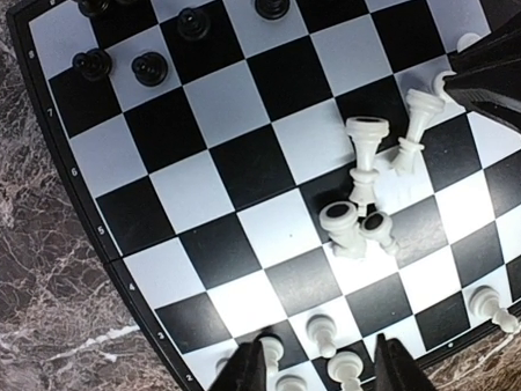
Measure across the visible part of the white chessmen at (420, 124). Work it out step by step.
True span ≈ 3.8 cm
Edge pixels: (410, 173), (427, 93)
Span in the image = √((427 − 410)² + (173 − 93)²) = 82 px
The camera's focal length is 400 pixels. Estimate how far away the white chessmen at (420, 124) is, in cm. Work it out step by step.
Distance from the camera = focal length × true span / span in the image = 400 × 3.8 / 82 = 18.5 cm
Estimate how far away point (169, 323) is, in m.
0.19
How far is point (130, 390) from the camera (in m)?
0.20
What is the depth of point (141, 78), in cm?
16.2
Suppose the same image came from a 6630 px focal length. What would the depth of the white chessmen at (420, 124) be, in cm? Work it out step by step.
Distance from the camera = focal length × true span / span in the image = 6630 × 3.8 / 82 = 307.2 cm
